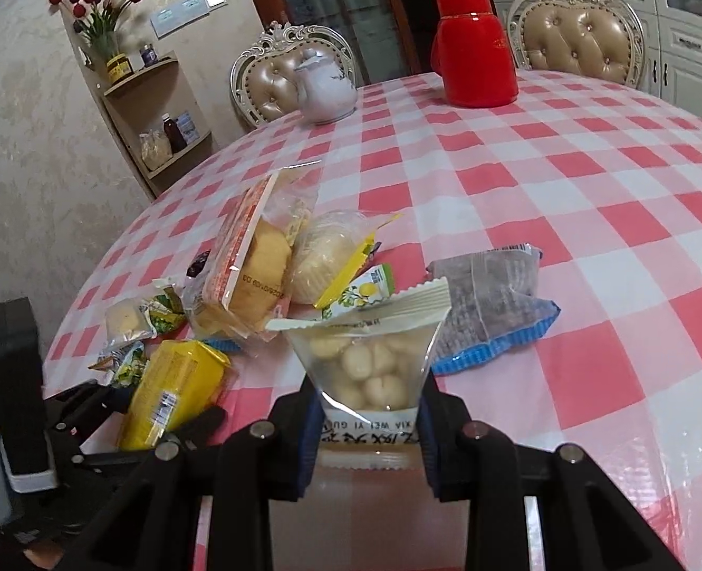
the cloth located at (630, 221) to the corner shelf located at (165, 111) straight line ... 54.8 inches
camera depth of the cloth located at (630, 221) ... 7.5 inches
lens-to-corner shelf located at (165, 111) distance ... 38.6 inches
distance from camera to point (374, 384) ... 4.2 inches
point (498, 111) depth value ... 16.6 inches
